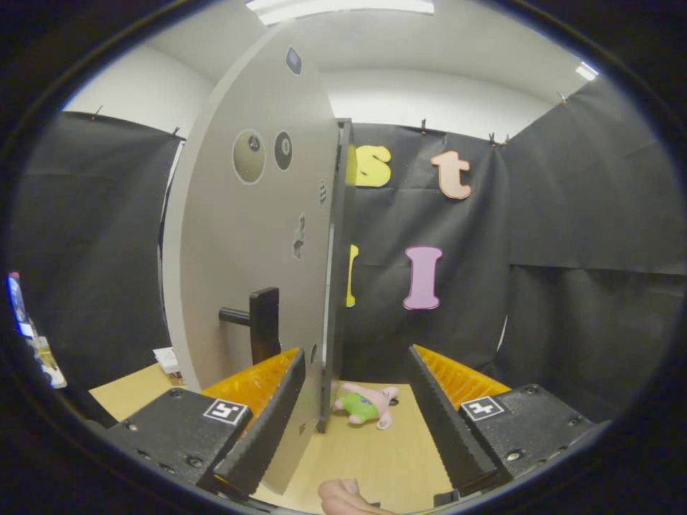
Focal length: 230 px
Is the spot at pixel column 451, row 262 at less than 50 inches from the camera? Yep
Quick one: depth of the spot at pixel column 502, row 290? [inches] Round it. Around 33 inches
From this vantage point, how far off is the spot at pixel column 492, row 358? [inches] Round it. Around 33 inches
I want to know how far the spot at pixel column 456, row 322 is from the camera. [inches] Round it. Around 35 inches
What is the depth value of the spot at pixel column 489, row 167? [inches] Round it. Around 33 inches
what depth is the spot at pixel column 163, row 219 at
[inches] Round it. Around 37 inches
